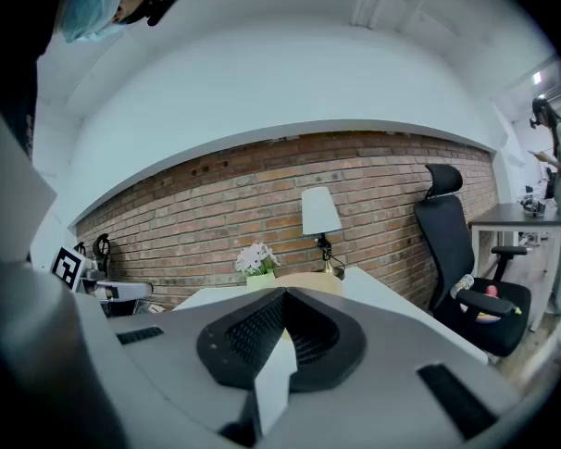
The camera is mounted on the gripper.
Operator: Find the depth of the surface at x=251, y=194. I need it in m. Reply in plain English.
Robot: That's 0.670 metres.
Operator: How far back from the lens is the surface at x=192, y=263 (m)? Reply in plain English.
Robot: It's 0.689 metres away.
Operator: How far back from the lens is the surface at x=261, y=143 (m)? Reply in plain English.
Robot: The surface at x=261, y=143 sits about 0.666 metres away.
Operator: Please estimate how far the surface at x=261, y=143 lies from the surface at x=247, y=174. I need it in m. Reply in plain English.
Robot: About 0.182 metres, straight-line.
